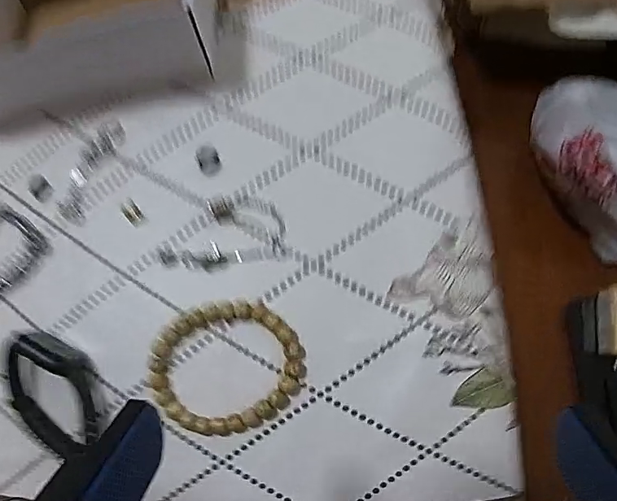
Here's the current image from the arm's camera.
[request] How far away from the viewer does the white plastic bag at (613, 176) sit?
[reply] I'd say 54.0 centimetres.
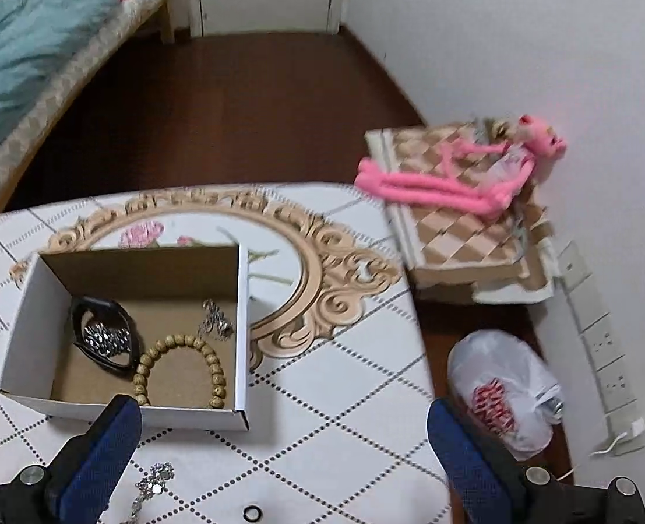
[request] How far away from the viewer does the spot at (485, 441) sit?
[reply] I'd say 7.8 centimetres.
